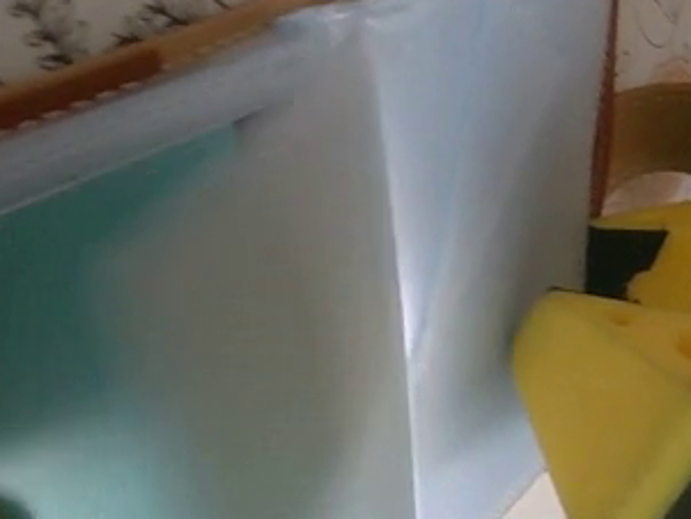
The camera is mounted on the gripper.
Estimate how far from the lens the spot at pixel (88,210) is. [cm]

8.5 cm.

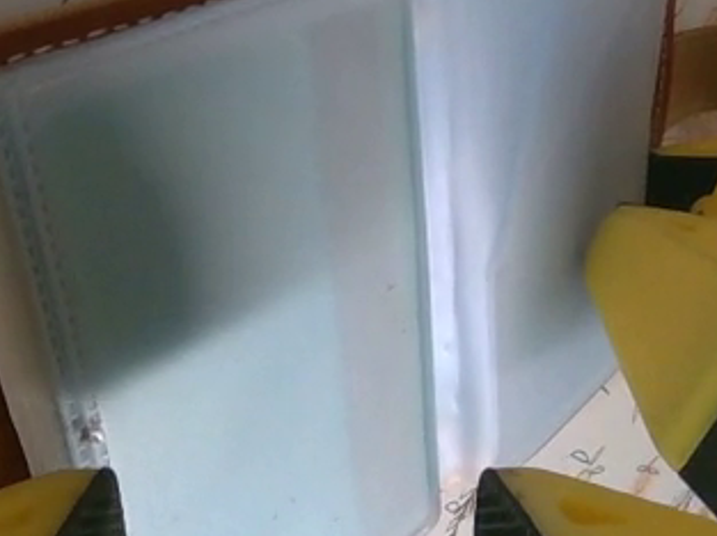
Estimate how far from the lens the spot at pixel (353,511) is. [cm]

13.7 cm.

